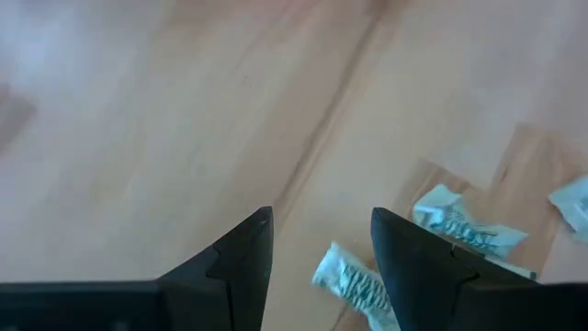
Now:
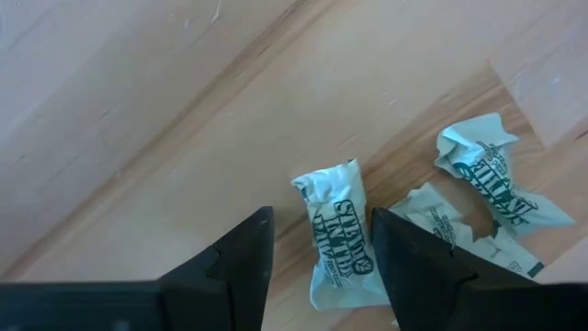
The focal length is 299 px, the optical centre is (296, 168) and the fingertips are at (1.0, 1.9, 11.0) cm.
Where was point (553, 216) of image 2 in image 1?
[511, 236]
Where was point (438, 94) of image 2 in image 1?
[399, 186]
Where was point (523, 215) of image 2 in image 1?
[491, 243]
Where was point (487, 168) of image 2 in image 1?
[451, 221]
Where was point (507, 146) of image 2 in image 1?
[458, 202]
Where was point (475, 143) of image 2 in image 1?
[436, 208]
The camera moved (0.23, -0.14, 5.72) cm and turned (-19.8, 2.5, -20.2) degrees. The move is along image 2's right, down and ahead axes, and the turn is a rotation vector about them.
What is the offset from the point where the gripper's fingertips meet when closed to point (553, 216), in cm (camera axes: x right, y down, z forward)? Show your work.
Same point in image 1: (511, 236)
Lens distortion: small
With the camera's turn undone = (511, 236) rotated by (19.8, -2.5, 20.2) degrees = (465, 195)
Disparity in x = 465 - 553 = -88 px
Pixels from centre = 465 - 296 = 169 px
Depth = (focal length * move right - pixels from centre * move ahead) / disparity = (299 * 0.23 - 169 * 5.72) / (-88) = (68.77 - 966.68) / (-88) = -897.91 / (-88) = 10.2 cm
Right of the camera = (x - centre x) * depth / focal length = (553 - 296) * 10.2 / 299 = 8.8 cm
Down from the camera = (y - centre y) * depth / focal length = (216 - 168) * 10.2 / 299 = 1.6 cm
Offset = (right, down, depth) - fingertips = (8.8, 1.6, 10.2) - (1.0, 1.9, 11.0) = (7.8, -0.3, -0.8) cm
Is that point where the fingertips would close? no
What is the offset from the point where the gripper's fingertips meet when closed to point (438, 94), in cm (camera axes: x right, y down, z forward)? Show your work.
Same point in image 1: (399, 186)
Lens distortion: small
With the camera's turn undone = (399, 186) rotated by (19.8, -2.5, 20.2) degrees = (392, 116)
Disparity in x = 392 - 438 = -46 px
Pixels from centre = 392 - 296 = 96 px
Depth = (focal length * move right - pixels from centre * move ahead) / disparity = (299 * 0.23 - 96 * 5.72) / (-46) = (68.77 - 549.12) / (-46) = -480.35 / (-46) = 10.4 cm
Right of the camera = (x - centre x) * depth / focal length = (438 - 296) * 10.4 / 299 = 4.9 cm
Down from the camera = (y - centre y) * depth / focal length = (94 - 168) * 10.4 / 299 = -2.6 cm
Offset = (right, down, depth) - fingertips = (4.9, -2.6, 10.4) - (1.0, 1.9, 11.0) = (3.9, -4.5, -0.6) cm
Is that point where the fingertips would close? no
